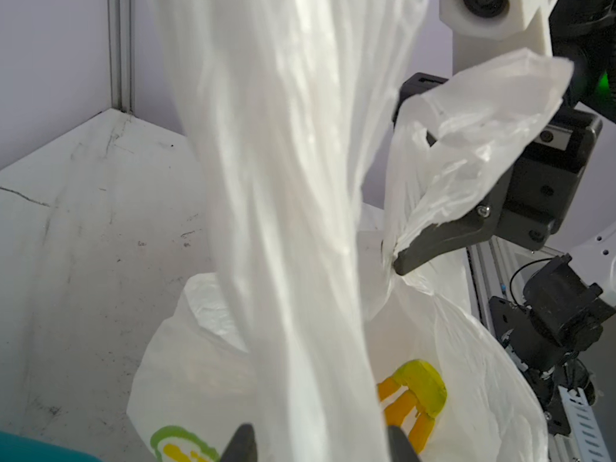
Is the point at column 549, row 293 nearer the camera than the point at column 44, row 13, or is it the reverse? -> The point at column 549, row 293
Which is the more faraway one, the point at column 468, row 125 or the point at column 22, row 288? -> The point at column 22, row 288
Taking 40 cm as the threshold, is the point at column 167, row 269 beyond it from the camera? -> Yes
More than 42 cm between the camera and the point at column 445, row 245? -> No
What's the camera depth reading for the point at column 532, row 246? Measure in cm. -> 21.2 cm
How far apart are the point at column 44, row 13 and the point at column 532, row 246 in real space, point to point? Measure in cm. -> 67.6 cm
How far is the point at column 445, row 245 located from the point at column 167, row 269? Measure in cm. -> 39.2 cm
